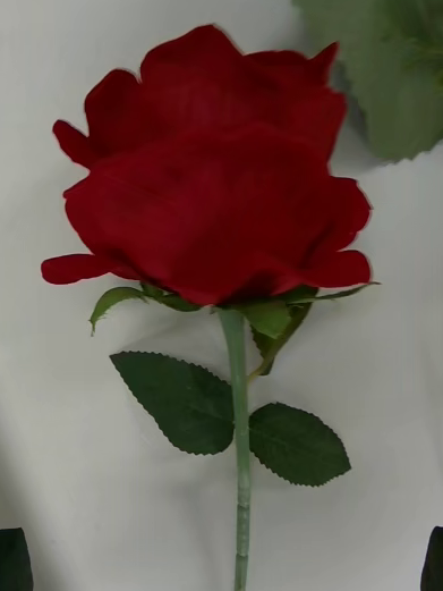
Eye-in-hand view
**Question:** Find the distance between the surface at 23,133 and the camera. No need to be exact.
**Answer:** I'd say 152mm.

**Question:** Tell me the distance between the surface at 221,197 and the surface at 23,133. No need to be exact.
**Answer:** That's roughly 91mm.

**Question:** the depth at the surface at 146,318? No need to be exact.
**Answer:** The surface at 146,318 sits about 171mm away.

